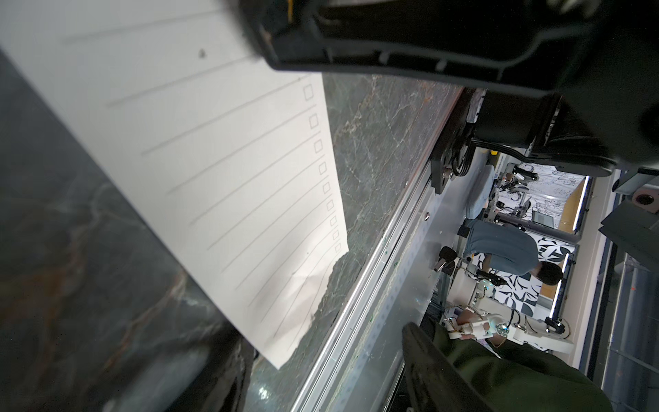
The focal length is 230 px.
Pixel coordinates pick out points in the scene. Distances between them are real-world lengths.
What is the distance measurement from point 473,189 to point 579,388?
610mm

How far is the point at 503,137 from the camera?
0.777ft

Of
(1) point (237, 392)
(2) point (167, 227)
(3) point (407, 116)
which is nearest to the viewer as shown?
(2) point (167, 227)

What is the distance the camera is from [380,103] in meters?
0.126

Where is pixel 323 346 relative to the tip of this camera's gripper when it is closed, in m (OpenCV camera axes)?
(-0.003, 0.045, 0.071)

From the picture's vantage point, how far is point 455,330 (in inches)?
32.41

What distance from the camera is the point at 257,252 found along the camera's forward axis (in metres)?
0.088

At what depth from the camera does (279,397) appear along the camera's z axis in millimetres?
138

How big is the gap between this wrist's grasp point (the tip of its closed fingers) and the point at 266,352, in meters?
0.038

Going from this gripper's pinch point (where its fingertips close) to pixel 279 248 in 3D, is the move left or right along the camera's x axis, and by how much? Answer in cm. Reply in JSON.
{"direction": "left", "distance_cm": 2.0}

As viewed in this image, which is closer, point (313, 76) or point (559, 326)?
point (313, 76)

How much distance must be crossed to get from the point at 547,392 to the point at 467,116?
2.762ft

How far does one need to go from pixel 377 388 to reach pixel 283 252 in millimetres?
421

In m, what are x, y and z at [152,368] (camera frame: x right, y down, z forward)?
(-0.052, 0.046, 0.070)

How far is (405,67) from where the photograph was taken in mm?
62

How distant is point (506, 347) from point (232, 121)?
1096mm

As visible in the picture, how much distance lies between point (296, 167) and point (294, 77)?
29 millimetres

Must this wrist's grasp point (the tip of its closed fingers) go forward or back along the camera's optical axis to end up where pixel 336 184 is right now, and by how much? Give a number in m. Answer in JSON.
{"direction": "forward", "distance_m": 0.020}

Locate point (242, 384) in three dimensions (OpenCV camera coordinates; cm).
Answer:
(-3.1, 6.2, 8.5)

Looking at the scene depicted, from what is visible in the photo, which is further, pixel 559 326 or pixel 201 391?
pixel 559 326

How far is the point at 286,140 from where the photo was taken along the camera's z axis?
0.272 ft

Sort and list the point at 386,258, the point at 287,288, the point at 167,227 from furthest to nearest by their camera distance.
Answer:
the point at 386,258
the point at 287,288
the point at 167,227

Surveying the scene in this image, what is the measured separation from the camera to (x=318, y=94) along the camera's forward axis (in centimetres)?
8.8

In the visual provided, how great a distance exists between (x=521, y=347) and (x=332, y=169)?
1053mm

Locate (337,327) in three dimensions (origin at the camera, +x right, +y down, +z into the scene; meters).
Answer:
(0.008, 0.087, 0.176)

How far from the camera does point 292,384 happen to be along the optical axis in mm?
146
